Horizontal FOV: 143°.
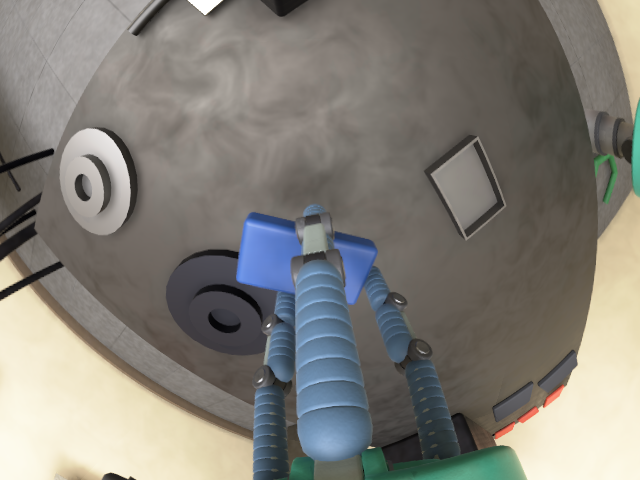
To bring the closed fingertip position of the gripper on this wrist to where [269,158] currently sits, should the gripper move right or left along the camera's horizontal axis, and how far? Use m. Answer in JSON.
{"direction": "left", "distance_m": 0.056}

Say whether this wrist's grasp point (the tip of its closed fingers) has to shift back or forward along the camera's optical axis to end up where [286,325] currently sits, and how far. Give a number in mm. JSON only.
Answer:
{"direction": "back", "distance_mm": 24}

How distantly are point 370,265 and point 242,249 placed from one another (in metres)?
0.085

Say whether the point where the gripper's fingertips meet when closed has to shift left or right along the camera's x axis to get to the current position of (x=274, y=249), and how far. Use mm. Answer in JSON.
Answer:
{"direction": "left", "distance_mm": 33}

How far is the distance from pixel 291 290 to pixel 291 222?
0.156ft

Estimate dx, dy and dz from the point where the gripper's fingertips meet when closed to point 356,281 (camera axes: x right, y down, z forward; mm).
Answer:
(21, 7, 0)

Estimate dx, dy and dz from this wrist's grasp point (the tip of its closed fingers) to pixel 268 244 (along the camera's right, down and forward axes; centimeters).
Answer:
(-3.7, -1.9, -1.6)

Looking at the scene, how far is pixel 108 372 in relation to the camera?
1.389 metres

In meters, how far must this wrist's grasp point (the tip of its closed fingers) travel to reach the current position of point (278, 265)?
0.033

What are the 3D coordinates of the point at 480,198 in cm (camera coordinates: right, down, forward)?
(20.6, -5.3, 28.1)

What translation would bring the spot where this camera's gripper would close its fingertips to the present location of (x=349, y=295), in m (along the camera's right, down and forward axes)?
(0.017, 0.018, 0.005)

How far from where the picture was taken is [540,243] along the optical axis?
0.326 meters

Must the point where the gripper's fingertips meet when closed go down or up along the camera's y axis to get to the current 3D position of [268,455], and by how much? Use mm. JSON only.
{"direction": "down", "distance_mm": 69}

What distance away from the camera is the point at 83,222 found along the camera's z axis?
0.241 m

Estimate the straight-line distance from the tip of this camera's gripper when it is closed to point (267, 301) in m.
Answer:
0.162

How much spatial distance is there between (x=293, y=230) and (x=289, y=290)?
1.77 inches

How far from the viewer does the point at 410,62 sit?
0.211m

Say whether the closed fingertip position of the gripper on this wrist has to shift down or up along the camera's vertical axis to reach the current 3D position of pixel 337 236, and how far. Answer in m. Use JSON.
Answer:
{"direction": "up", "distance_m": 0.024}

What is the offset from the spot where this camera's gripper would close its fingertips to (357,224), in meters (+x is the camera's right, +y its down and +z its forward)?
(0.039, -0.039, 0.115)

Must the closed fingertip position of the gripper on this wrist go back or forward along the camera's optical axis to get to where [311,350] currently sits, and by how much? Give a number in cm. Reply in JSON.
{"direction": "back", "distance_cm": 12.0}
